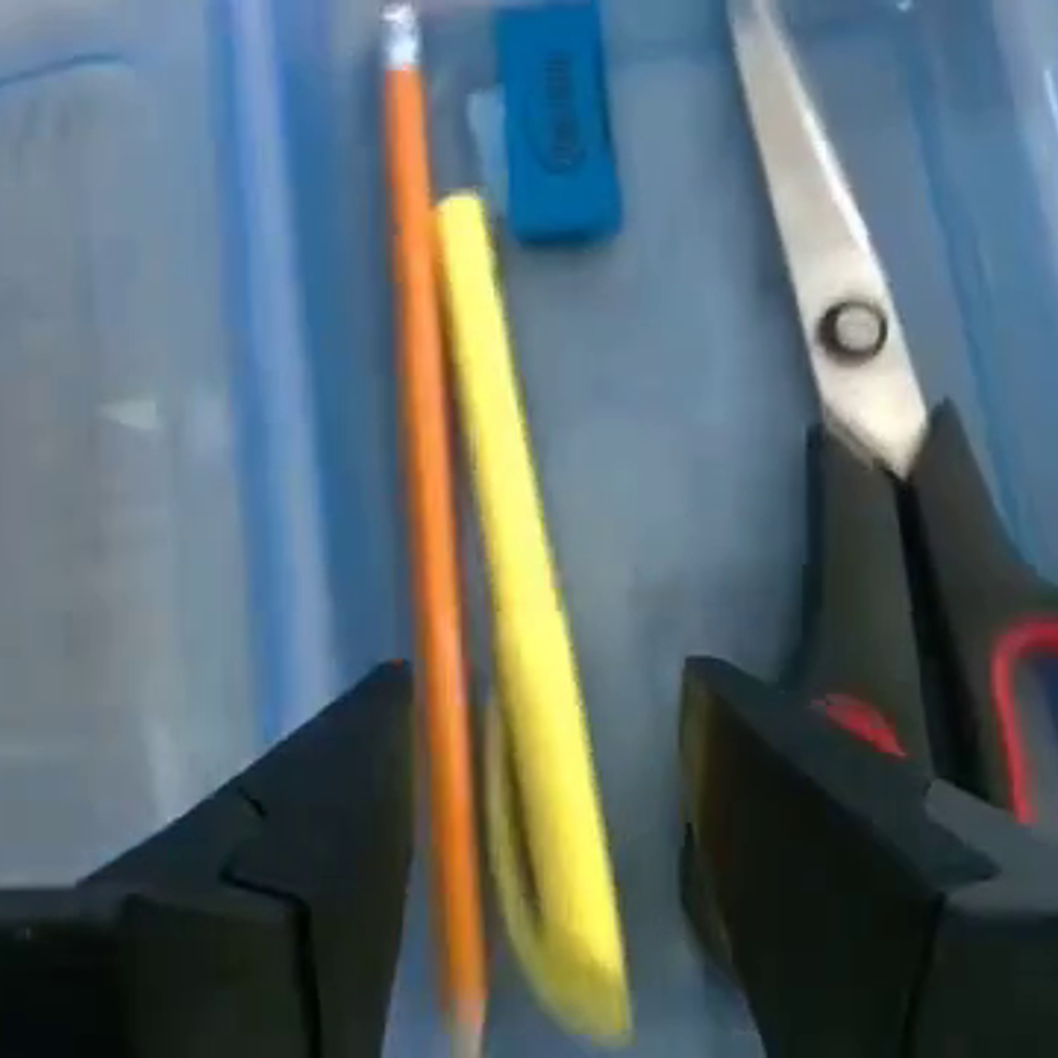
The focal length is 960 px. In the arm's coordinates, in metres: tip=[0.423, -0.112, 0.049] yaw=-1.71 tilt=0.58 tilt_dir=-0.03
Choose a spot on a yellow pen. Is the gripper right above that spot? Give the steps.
Yellow pen: pixel (562, 924)
Spot straight below the gripper: (543, 716)
Offset right in the picture: about 0.002 m
Offset up in the picture: about -0.028 m
Picture right, in the arm's axes = (cos(yaw), sin(yaw)) = (cos(-1.71), sin(-1.71)) = (-0.139, -0.990)
Picture up, in the arm's axes = (-sin(yaw), cos(yaw)) = (0.990, -0.139)
Move = offset right * picture right + offset up * picture up = 0.002 * (-0.139, -0.990) + (-0.028) * (0.990, -0.139) = (-0.028, 0.002) m
Target = tip + move = (0.423, -0.112) + (-0.028, 0.002) = (0.395, -0.110) m
Distance to move = sqrt((-0.028)^2 + 0.002^2) = 0.028 m
Lined up (within 0.02 m)? 0.028 >= 0.02, so no
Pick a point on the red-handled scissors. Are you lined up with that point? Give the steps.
Red-handled scissors: pixel (924, 592)
Spot straight below the gripper: (543, 716)
Offset right in the picture: about 0.060 m
Offset up in the picture: about 0.019 m
Picture right, in the arm's axes = (cos(yaw), sin(yaw)) = (cos(-1.71), sin(-1.71)) = (-0.139, -0.990)
Picture up, in the arm's axes = (-sin(yaw), cos(yaw)) = (0.990, -0.139)
Move = offset right * picture right + offset up * picture up = 0.060 * (-0.139, -0.990) + 0.019 * (0.990, -0.139) = (0.010, -0.062) m
Target = tip + move = (0.423, -0.112) + (0.010, -0.062) = (0.433, -0.174) m
Distance to move = sqrt(0.010^2 + (-0.062)^2) = 0.063 m
Lined up (within 0.02 m)? 0.063 >= 0.02, so no
